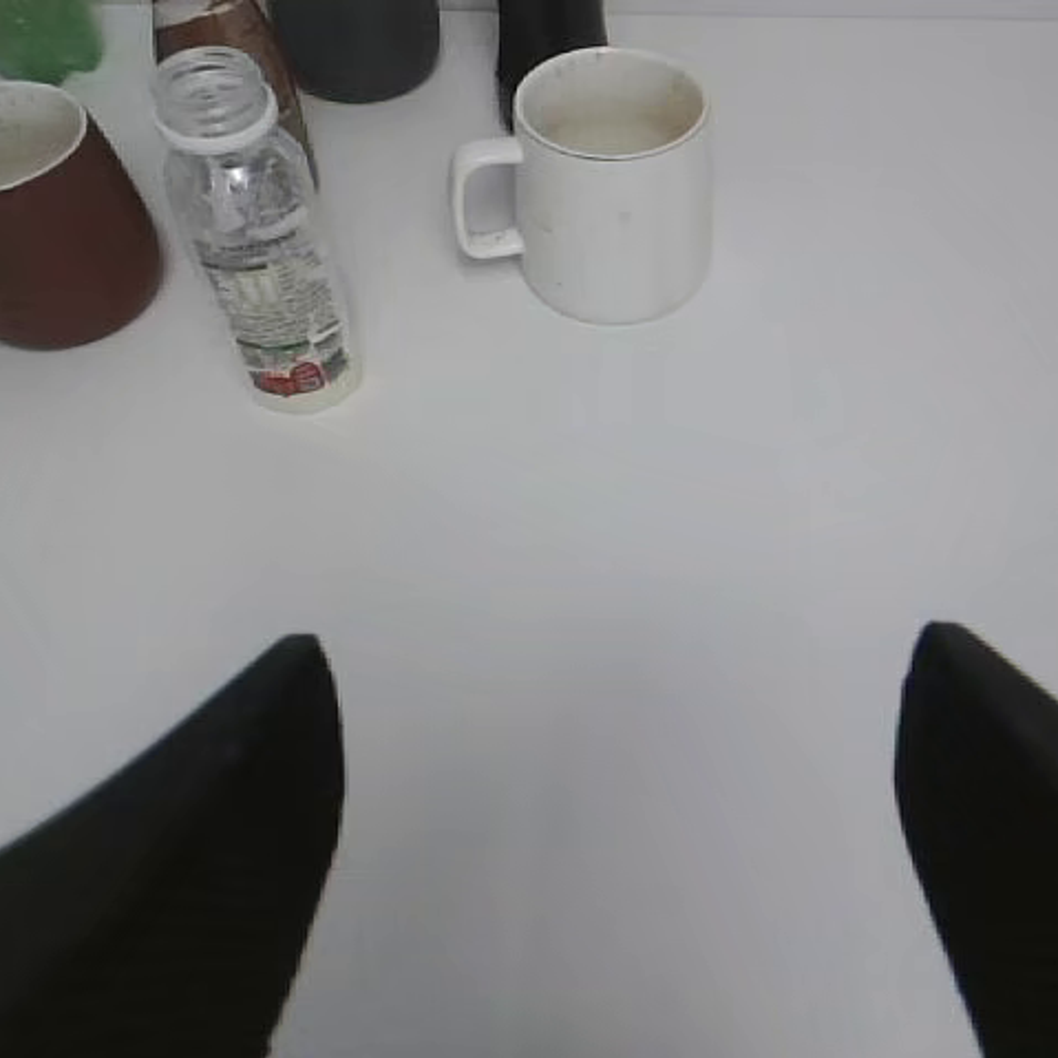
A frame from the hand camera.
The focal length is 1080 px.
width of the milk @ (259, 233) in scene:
4 cm
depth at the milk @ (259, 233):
39 cm
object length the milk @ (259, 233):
14 cm
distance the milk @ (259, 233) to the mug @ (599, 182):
13 cm
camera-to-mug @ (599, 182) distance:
43 cm
